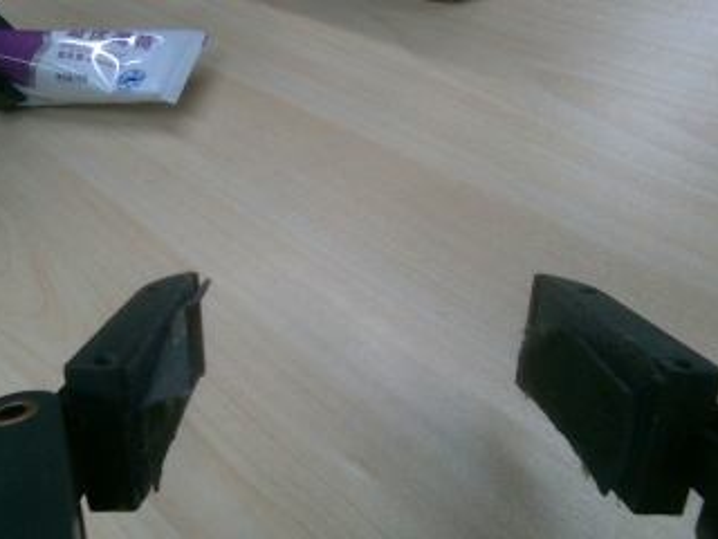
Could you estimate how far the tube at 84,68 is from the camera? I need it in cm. 20.8
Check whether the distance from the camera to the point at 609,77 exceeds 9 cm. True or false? true
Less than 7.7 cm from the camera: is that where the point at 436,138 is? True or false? false
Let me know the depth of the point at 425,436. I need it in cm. 13.2
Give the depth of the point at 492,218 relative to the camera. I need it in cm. 16.7
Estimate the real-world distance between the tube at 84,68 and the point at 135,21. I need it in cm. 7.5
